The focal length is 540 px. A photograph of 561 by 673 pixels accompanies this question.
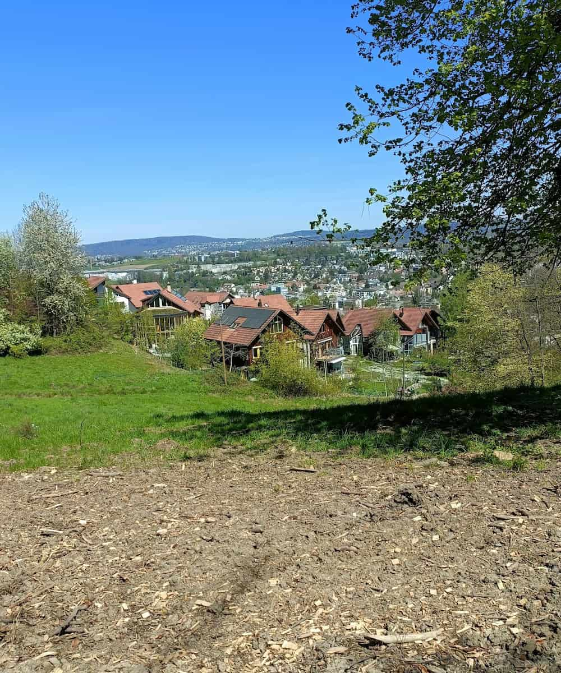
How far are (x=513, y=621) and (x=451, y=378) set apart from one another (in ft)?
88.4

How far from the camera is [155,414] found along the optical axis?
1361 cm

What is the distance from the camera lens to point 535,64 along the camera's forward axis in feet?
21.3

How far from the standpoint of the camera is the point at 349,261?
806cm

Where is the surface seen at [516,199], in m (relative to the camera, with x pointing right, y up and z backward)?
(2.98, 1.72, -6.79)

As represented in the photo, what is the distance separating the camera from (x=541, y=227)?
7723 mm

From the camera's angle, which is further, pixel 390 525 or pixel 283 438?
pixel 283 438

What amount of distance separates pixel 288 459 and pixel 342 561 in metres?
2.80

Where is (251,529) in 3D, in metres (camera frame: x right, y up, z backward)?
(-0.27, -1.75, -4.88)

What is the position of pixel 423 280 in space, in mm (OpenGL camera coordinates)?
(1818, 711, -6848)

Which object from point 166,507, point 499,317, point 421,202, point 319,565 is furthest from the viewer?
point 499,317

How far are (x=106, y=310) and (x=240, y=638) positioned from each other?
38198 millimetres

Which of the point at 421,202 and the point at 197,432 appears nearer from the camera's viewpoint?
the point at 421,202

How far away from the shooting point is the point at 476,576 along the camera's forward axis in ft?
12.9

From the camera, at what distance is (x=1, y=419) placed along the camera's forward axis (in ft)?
48.6

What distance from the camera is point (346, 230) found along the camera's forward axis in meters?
6.99

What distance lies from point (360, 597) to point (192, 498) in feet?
8.17

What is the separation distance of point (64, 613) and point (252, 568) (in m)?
1.39

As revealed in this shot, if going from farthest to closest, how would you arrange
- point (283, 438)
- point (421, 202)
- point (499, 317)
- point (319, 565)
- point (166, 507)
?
point (499, 317), point (283, 438), point (421, 202), point (166, 507), point (319, 565)

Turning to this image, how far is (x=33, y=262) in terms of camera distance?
34.9 m

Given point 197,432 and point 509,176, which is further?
point 197,432

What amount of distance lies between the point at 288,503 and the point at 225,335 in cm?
4119

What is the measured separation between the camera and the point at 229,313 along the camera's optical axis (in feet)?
160
